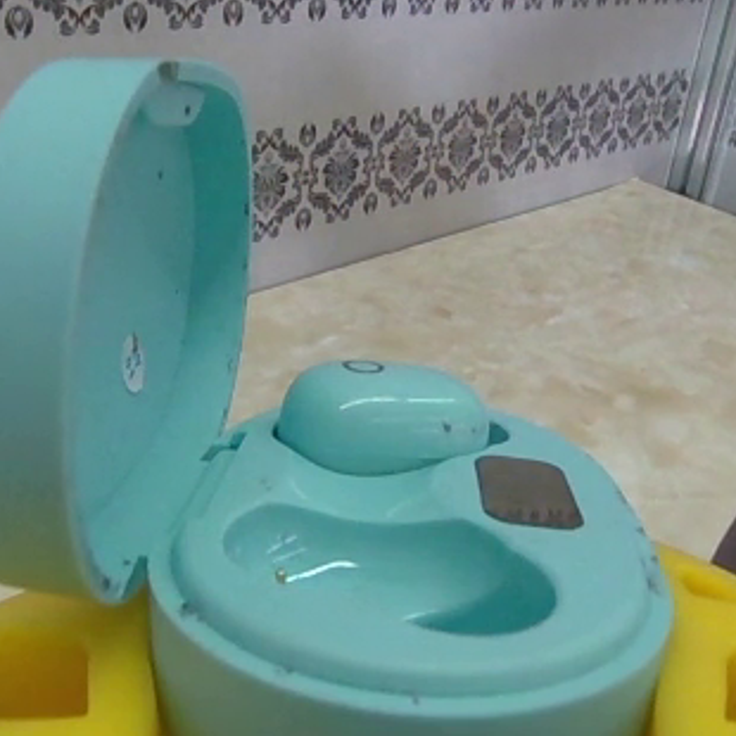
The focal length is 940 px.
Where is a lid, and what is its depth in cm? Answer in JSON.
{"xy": [105, 471], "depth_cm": 7.5}
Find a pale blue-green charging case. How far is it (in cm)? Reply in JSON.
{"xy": [390, 642], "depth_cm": 5.7}
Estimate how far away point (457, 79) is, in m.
0.66
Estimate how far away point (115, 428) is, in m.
0.08
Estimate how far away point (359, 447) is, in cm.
8.5
